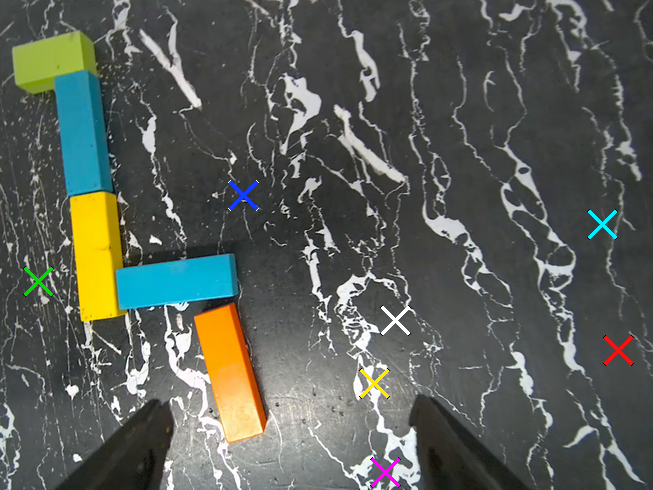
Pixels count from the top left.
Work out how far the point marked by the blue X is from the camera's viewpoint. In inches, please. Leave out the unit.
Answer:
8.8
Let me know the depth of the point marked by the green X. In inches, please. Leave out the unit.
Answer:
8.6
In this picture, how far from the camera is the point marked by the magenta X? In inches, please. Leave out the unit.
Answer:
8.7
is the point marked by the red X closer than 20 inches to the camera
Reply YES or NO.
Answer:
YES
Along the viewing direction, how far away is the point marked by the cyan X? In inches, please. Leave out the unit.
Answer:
8.9
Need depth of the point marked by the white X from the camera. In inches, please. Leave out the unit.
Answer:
8.8
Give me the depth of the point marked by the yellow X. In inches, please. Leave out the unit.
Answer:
8.8
